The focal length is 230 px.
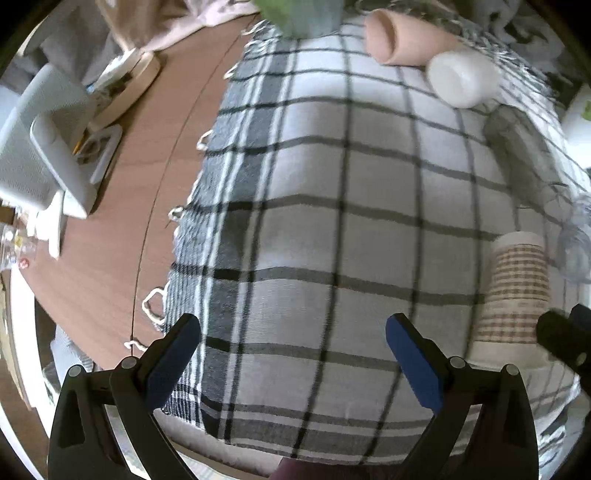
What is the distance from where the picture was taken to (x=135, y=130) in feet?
0.719

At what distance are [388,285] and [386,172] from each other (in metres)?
0.086

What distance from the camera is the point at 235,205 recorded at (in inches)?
6.71

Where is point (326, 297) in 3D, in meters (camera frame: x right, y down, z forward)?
(0.023, 0.031, 0.151)

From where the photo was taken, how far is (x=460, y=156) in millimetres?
152

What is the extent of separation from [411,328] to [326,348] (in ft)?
0.238

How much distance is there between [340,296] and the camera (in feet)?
0.493

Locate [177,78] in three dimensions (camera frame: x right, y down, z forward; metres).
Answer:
(-0.170, -0.254, 0.229)

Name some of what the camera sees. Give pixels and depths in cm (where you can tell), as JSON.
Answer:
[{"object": "white stand", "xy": [62, 155]}, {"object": "clear plastic cup", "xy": [576, 243]}, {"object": "grey-and-white checked cloth", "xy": [332, 206], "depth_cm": 16.0}]

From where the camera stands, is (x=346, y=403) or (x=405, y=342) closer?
(x=405, y=342)

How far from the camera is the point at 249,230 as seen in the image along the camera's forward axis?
16.6 cm

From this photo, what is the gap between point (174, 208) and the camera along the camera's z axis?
0.182m

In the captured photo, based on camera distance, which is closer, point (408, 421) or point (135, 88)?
point (408, 421)

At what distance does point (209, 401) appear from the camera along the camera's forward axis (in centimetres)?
14.8

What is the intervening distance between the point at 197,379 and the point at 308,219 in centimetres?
15.7

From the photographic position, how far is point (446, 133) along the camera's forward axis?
158 mm

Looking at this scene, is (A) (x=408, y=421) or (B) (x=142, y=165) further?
(B) (x=142, y=165)

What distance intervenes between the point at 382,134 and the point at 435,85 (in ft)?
0.337
